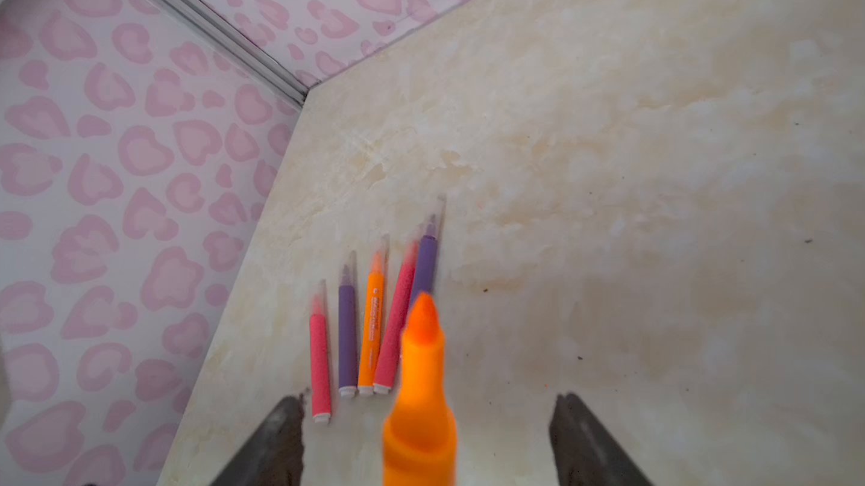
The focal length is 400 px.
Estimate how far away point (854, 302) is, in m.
0.181
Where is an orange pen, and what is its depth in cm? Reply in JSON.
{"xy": [422, 423], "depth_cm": 8.1}
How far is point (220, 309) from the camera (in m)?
0.663
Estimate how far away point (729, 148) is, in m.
0.242
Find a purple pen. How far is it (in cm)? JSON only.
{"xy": [349, 361], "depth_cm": 35.7}
